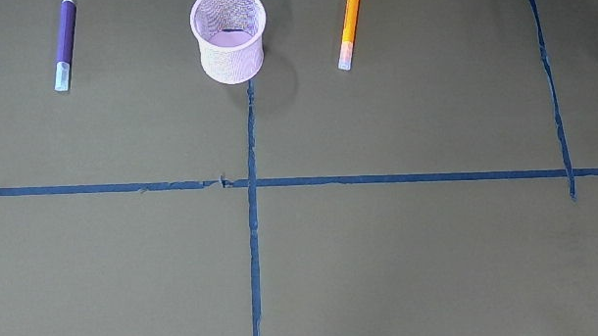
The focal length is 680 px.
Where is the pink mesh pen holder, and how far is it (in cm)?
(227, 22), 91.1 cm
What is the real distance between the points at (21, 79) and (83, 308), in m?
0.307
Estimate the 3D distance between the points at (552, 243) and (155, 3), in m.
0.602
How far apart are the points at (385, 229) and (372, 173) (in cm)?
7.2
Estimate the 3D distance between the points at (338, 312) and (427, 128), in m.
0.260
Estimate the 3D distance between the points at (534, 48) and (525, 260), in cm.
29.4
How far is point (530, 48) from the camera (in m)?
0.931
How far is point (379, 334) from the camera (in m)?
0.772
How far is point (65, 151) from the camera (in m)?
0.843
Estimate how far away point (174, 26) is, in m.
0.919
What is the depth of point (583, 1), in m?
0.968
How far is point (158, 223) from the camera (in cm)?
81.2
